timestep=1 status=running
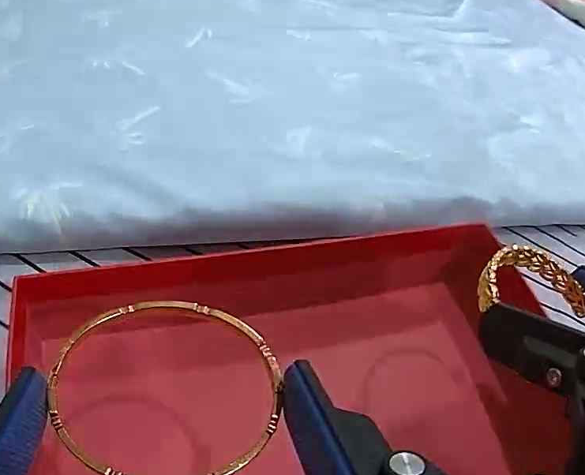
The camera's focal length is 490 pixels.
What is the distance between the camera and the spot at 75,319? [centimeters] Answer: 20.3cm
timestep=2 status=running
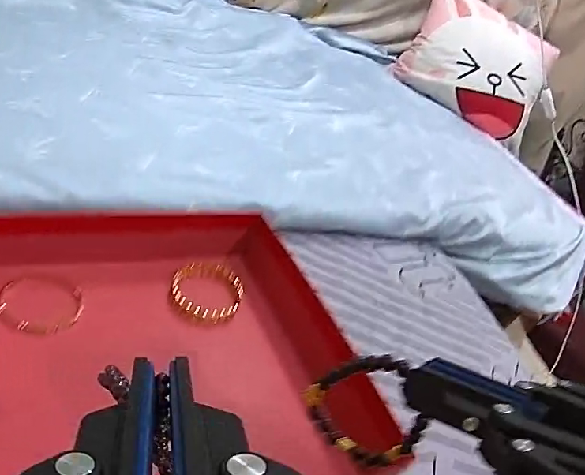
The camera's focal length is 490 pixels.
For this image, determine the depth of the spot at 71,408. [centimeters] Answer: 25.6cm
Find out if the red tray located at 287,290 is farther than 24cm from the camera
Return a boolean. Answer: true
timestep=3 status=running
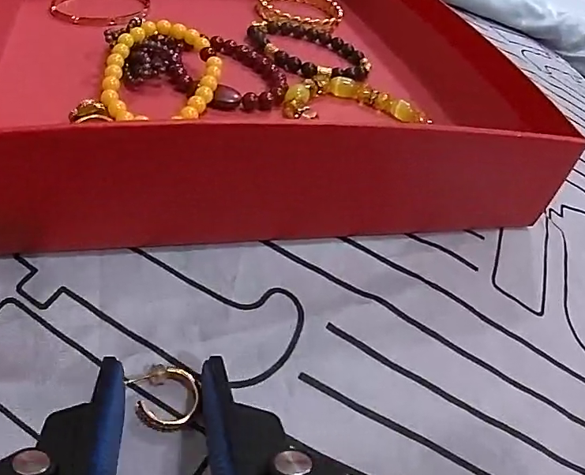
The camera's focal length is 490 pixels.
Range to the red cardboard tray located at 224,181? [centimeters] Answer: 13.4cm
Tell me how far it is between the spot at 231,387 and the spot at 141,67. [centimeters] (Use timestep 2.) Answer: 48.9cm
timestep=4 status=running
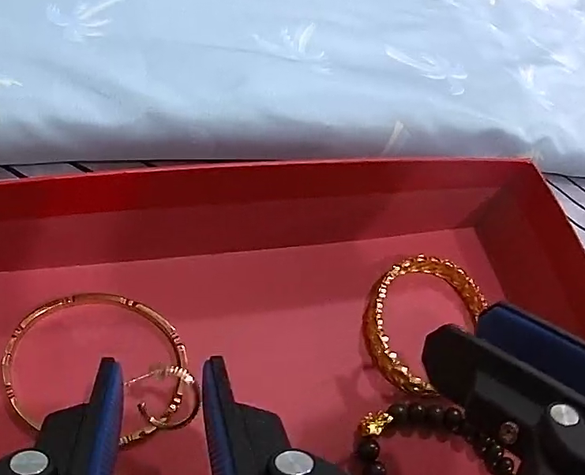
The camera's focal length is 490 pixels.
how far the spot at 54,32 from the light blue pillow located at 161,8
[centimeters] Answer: 5.7cm
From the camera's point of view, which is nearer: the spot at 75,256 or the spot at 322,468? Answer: the spot at 322,468
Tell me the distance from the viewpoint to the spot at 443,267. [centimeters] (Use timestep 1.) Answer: 27.2cm
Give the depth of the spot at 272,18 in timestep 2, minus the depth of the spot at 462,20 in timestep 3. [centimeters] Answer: 82.1cm
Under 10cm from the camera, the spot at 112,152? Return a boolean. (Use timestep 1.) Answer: false
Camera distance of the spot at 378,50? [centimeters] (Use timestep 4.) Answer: 24.4cm
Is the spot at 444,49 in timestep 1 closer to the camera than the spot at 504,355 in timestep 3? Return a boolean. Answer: false
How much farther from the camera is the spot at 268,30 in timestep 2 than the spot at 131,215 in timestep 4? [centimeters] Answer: 85.1cm
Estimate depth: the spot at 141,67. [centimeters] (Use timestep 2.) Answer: 62.7cm
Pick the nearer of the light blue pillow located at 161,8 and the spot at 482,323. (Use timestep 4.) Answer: the spot at 482,323
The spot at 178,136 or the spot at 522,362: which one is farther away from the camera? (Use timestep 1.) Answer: the spot at 178,136
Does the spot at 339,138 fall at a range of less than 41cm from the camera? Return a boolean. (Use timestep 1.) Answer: true
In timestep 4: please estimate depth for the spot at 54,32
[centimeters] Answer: 18.9cm
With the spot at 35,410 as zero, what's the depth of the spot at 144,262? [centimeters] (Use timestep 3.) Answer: 3.9cm
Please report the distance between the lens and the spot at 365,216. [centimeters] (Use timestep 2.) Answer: 52.4cm
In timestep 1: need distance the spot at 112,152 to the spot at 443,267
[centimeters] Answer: 20.0cm
